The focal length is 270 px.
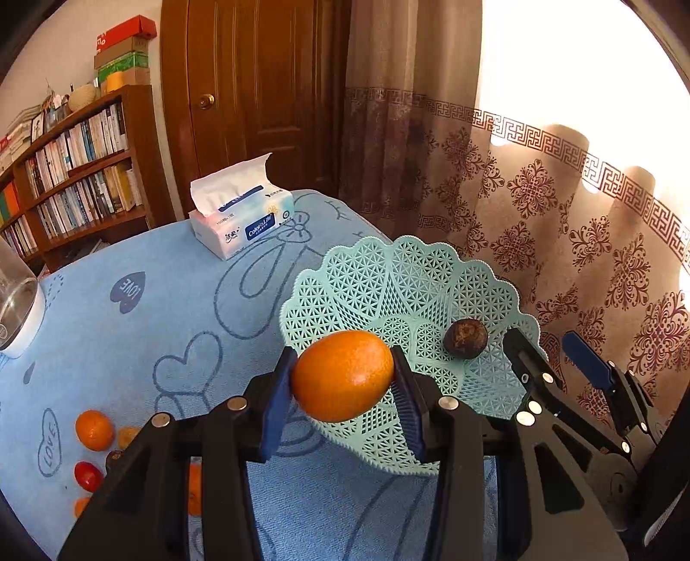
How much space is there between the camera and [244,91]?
83.8cm

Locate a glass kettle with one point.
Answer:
[15, 311]

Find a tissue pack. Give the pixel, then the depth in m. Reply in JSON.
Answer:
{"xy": [242, 225], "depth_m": 0.307}

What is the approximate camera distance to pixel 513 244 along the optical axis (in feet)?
1.819

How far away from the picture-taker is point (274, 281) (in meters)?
0.285

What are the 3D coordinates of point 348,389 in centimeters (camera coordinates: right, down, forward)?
(0.2, 3.8, 9.1)

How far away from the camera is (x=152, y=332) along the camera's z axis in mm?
221

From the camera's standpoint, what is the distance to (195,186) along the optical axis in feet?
0.872

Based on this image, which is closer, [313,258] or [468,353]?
[468,353]

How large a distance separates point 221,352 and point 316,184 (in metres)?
1.119

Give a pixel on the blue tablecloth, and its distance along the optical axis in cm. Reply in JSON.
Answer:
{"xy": [151, 311], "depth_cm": 24.1}

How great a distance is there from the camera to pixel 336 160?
1.144m

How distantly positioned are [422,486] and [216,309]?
247 millimetres

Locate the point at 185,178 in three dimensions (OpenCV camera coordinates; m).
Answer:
(-0.723, -0.489, 1.001)

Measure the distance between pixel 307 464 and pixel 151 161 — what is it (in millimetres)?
1179

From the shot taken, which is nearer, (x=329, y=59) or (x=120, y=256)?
(x=120, y=256)

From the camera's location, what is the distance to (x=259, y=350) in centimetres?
22.3

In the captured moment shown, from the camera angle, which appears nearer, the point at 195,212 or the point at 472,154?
the point at 195,212

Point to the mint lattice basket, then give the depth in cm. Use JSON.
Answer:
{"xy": [358, 294], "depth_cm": 25.3}

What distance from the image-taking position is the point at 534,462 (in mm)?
44

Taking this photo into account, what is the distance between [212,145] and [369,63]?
2.411ft
